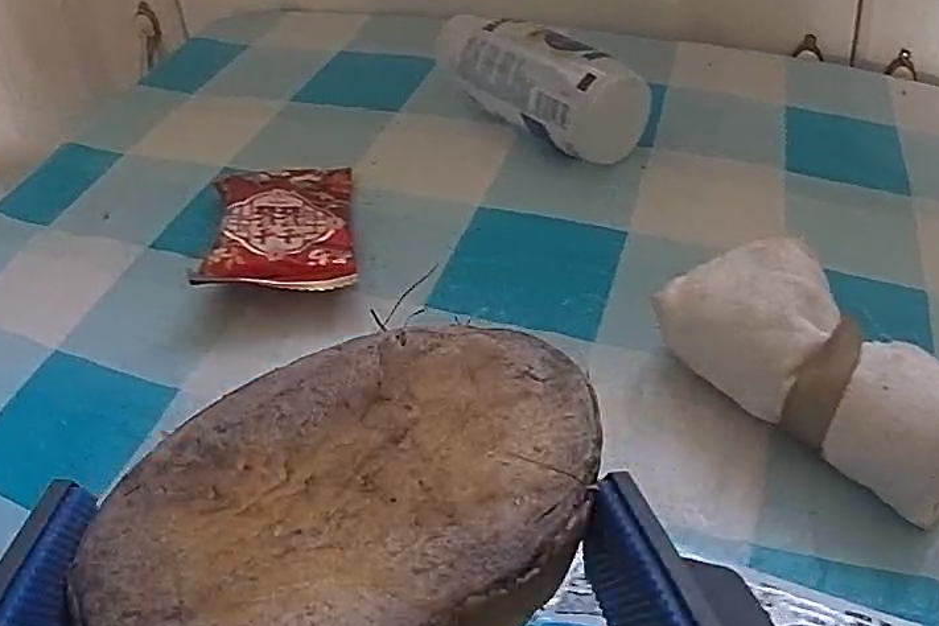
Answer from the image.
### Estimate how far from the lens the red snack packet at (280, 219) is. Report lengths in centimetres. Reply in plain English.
Looking through the camera, the red snack packet at (280, 219) is about 27.5 centimetres away.

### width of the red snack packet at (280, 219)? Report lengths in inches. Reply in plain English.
To grasp the red snack packet at (280, 219), the gripper must open about 1.8 inches.

